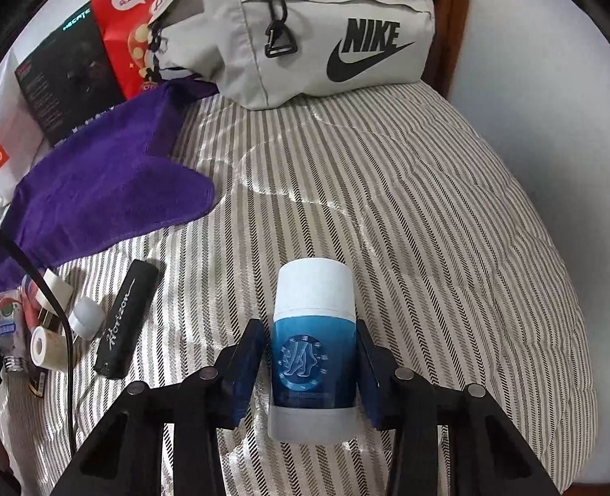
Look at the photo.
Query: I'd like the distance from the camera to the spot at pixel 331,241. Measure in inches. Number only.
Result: 5.9
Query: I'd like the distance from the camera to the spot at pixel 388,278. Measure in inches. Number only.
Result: 5.4
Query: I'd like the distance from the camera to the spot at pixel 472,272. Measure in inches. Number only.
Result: 5.4
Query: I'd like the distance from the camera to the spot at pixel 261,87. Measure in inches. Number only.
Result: 8.0
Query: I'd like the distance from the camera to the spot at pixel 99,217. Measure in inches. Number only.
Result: 5.3
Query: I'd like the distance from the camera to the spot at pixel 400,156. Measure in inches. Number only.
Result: 7.6
